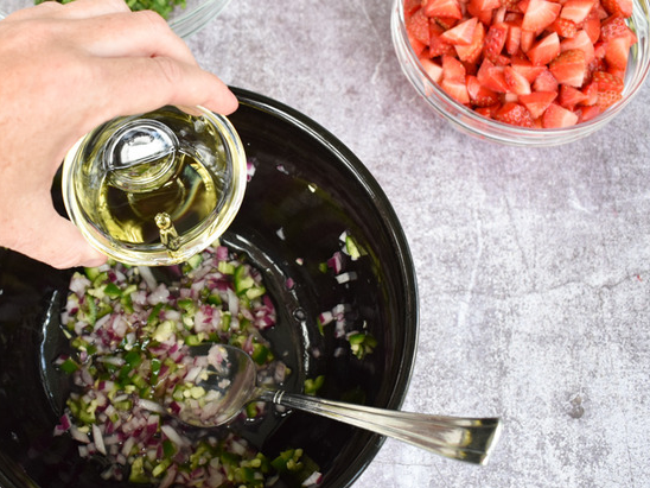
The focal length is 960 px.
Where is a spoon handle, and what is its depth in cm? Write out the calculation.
Position in the image: (406, 425)
Opposite edges: (261, 394), (494, 444)
Apparent size = sqrt((494 - 261)**2 + (444 - 394)**2) = 238 px
Actual size ~ 12.8 cm
Depth = focal length * actual size / apparent size = 960 * 12.8 / 238 = 51.6 cm
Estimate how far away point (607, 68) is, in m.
0.723
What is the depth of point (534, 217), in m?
0.731
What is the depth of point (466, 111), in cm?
69.0
